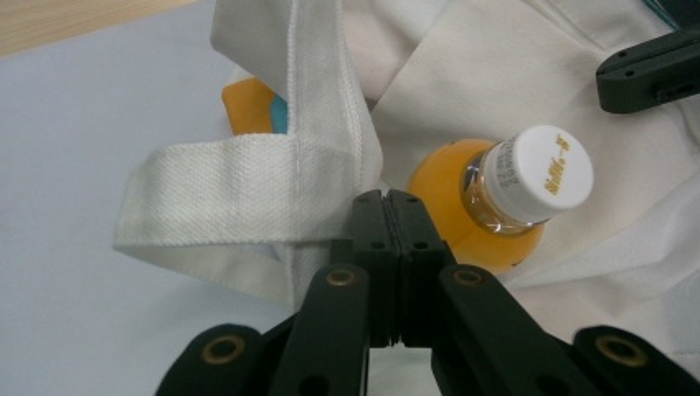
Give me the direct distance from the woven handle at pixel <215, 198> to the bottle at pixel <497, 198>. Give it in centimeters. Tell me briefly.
Straight line: 9.1 centimetres.
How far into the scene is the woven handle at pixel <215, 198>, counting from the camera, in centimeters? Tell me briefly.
It's roughly 8.2 centimetres from the lens.
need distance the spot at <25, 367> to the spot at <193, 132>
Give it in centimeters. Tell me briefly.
About 17.1 centimetres, straight-line.
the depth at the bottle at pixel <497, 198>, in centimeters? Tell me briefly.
About 12.2 centimetres.
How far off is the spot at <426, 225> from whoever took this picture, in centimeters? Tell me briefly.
Its depth is about 9.2 centimetres.
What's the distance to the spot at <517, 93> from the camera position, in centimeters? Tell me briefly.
Roughly 20.0 centimetres from the viewpoint.
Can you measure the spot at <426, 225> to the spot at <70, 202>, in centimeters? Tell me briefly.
Best guess: 24.7 centimetres.
